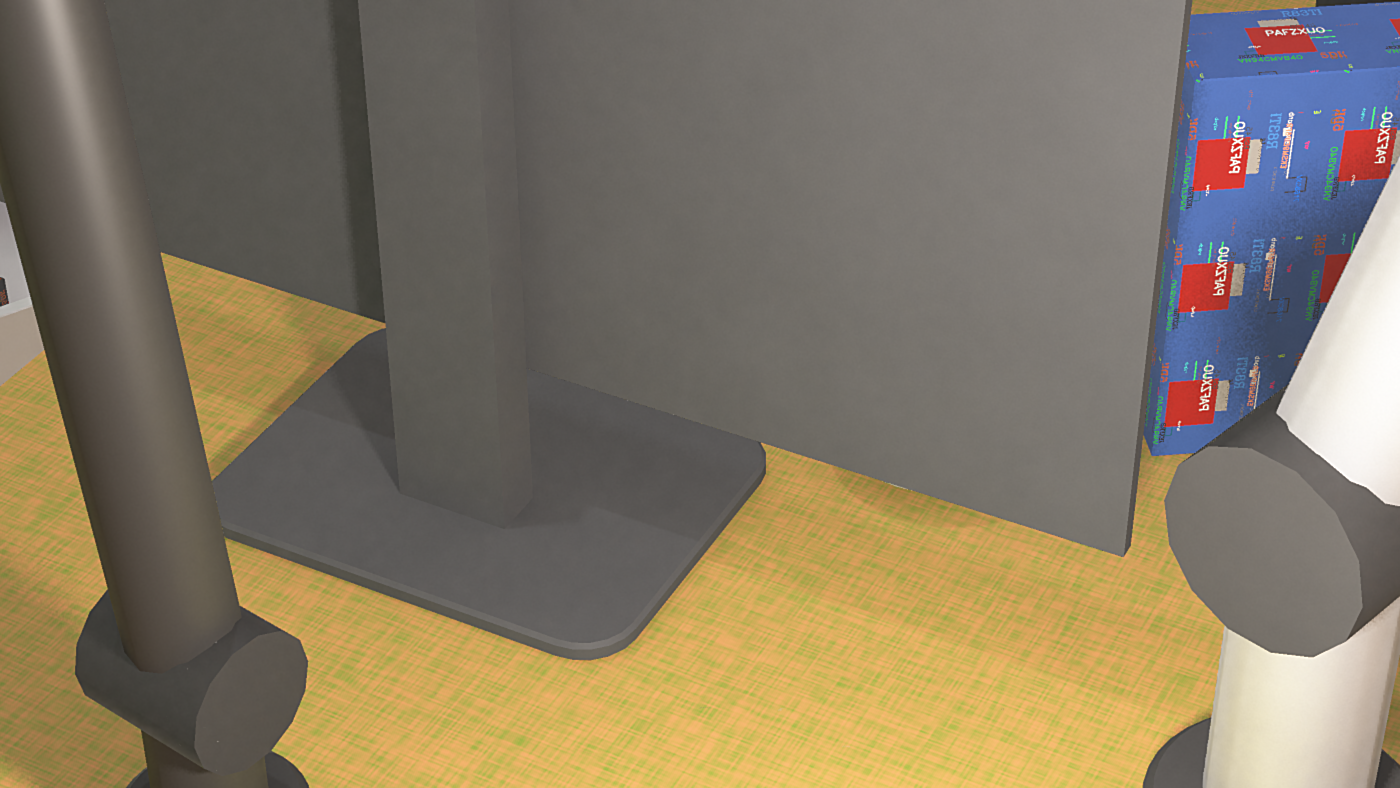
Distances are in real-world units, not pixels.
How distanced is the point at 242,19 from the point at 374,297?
5.44 inches

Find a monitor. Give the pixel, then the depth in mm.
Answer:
(668, 264), 1193 mm

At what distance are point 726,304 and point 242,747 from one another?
27.4 centimetres

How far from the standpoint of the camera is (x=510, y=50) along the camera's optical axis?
1.17 metres

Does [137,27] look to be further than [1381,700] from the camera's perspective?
Yes

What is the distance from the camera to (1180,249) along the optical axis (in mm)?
1275

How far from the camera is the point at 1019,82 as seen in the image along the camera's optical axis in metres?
1.06

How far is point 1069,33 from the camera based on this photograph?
3.410ft

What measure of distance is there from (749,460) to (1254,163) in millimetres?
264

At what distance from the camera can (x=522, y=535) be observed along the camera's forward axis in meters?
1.29

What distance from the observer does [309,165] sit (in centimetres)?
126.1

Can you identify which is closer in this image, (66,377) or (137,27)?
(66,377)

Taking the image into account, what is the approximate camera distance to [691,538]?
4.215 feet

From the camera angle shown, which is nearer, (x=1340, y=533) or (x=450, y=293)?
(x=1340, y=533)

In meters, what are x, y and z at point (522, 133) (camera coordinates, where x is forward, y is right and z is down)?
(1.191, -0.073, -0.107)

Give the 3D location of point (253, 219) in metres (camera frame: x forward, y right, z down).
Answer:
(1.296, -0.200, -0.078)

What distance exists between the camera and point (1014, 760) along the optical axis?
118.7 cm

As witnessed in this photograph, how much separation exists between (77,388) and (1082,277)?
14.91 inches
